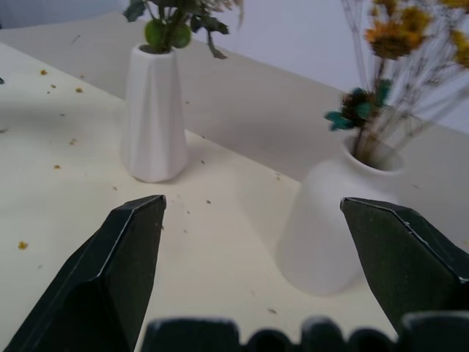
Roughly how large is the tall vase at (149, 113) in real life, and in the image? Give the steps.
Physical size ~ 14.8 cm
Endpoints: (142, 46), (157, 181)
Apparent size = sqrt((157 - 142)**2 + (181 - 46)**2) = 136 px
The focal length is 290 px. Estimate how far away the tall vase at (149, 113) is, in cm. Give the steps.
Distance from the camera = focal length * physical size / apparent size = 290 * 14.8 / 136 = 31.6 cm
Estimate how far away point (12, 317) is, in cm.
21.6
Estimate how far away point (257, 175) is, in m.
0.406
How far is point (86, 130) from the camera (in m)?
0.408
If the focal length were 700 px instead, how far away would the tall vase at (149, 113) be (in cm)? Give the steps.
Distance from the camera = focal length * physical size / apparent size = 700 * 14.8 / 136 = 76.2 cm
